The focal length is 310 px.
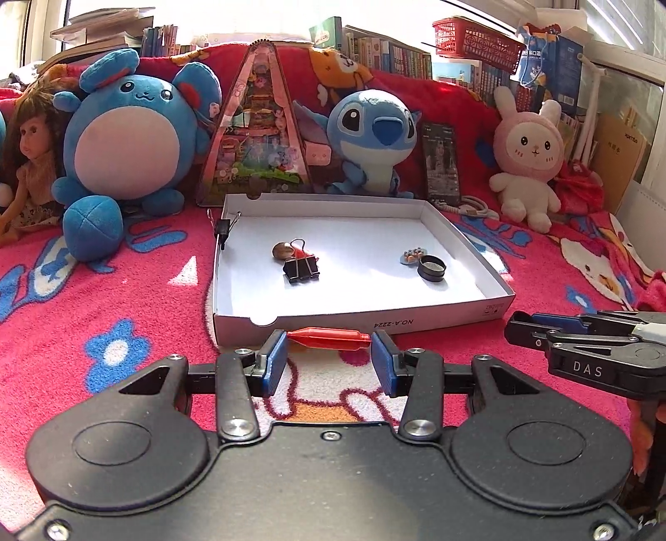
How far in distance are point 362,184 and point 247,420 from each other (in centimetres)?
43.6

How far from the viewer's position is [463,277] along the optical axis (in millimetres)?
365

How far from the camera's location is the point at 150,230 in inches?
13.77

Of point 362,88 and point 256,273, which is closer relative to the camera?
point 256,273

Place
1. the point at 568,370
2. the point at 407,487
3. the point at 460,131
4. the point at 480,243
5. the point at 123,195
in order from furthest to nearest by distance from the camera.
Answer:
the point at 460,131 → the point at 480,243 → the point at 123,195 → the point at 568,370 → the point at 407,487

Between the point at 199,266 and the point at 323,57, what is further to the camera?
the point at 323,57

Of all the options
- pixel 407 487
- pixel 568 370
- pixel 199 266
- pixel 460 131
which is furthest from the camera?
pixel 460 131

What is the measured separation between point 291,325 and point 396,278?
15.5cm

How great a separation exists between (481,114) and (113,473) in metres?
0.709

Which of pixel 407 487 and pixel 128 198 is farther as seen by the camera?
pixel 128 198

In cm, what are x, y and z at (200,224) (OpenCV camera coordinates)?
(-17.2, -5.0, 38.1)

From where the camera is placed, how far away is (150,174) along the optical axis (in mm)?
345

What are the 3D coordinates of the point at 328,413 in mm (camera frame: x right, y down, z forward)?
(-2, 106, 199)

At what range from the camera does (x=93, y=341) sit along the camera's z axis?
7.81 inches

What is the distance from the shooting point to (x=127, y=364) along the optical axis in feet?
0.641

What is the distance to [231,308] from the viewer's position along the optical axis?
26.1cm

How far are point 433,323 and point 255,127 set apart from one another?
34.1 centimetres

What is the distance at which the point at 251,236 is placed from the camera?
364 millimetres

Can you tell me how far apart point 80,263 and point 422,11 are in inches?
34.71

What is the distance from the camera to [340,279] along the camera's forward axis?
0.324 m

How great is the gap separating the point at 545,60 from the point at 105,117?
2.975ft

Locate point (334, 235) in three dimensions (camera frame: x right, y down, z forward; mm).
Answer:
(4, -33, 395)

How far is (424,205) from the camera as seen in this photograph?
1.522 ft
